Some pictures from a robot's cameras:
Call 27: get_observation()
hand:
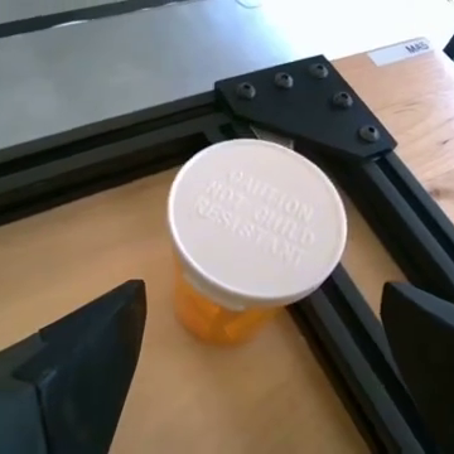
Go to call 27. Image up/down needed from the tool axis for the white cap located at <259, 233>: up
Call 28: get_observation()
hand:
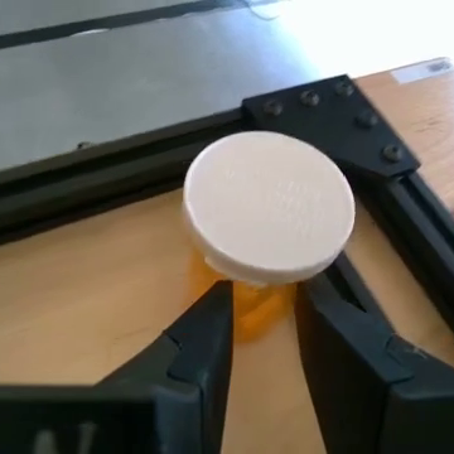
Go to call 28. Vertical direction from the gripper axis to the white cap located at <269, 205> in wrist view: up
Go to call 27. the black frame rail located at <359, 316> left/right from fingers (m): right 0.03
